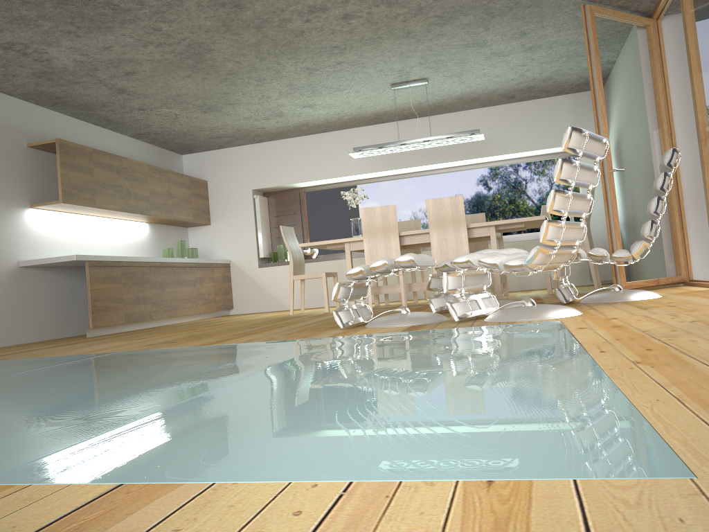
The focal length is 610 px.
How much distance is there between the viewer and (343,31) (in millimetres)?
5284

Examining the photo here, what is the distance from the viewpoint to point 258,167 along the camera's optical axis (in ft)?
29.3

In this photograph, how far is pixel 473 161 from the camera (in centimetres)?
829

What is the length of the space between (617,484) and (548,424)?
1.04 ft

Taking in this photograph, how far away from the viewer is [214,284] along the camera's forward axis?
8.46 metres

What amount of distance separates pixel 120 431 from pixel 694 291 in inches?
167

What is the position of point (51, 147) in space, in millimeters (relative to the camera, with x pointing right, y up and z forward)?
(-3141, 1033, 6364)

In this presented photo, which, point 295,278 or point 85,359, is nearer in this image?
point 85,359

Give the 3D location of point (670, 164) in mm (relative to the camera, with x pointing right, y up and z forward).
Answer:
(2051, 539, 3983)

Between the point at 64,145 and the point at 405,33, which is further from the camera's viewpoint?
the point at 64,145

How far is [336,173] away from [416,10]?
3.81 meters

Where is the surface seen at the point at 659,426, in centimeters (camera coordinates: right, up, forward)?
(50, -29, 101)

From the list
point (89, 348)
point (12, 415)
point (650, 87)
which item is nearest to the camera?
point (12, 415)

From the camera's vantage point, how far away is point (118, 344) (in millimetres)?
4461

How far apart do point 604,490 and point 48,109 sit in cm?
708

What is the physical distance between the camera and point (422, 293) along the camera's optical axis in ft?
27.1

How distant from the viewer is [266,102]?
707cm

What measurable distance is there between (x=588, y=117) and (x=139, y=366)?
676 cm

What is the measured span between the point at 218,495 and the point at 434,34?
5.28 meters

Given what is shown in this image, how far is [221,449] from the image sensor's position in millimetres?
1122

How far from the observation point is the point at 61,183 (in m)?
6.12

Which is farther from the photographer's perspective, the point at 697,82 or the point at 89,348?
the point at 697,82

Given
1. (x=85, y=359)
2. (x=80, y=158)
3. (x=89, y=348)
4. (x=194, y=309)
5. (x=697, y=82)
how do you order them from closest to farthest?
(x=85, y=359) → (x=89, y=348) → (x=697, y=82) → (x=80, y=158) → (x=194, y=309)
